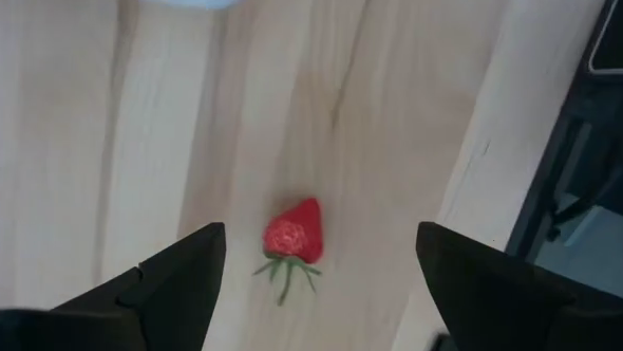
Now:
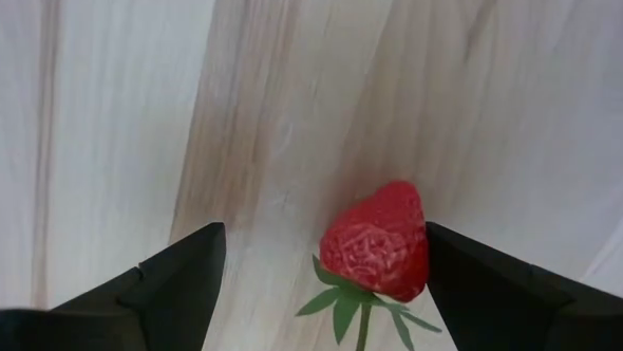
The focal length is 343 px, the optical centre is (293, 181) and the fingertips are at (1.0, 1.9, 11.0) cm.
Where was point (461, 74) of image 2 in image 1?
[332, 135]
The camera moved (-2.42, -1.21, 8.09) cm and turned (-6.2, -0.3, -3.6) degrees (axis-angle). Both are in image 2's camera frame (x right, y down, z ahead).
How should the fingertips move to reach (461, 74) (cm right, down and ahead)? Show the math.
Match in image 1: (332, 135)
Lens distortion: small
With the camera's turn undone = (332, 135) rotated by (6.2, 0.3, 3.6) degrees = (339, 99)
Disparity in x = 339 - 461 = -122 px
Pixels from centre = 339 - 293 = 46 px
Depth = (focal length * move right - pixels from centre * move ahead) / disparity = (343 * (-2.42) - 46 * 8.09) / (-122) = (-830.06 - 372.14) / (-122) = -1202.2 / (-122) = 9.9 cm
Right of the camera = (x - centre x) * depth / focal length = (461 - 293) * 9.9 / 343 = 4.8 cm
Down from the camera = (y - centre y) * depth / focal length = (74 - 181) * 9.9 / 343 = -3.1 cm
Offset = (right, down, depth) - fingertips = (4.8, -3.1, 9.9) - (1.0, 1.9, 11.0) = (3.8, -5.0, -1.1) cm
Between the fingers? no
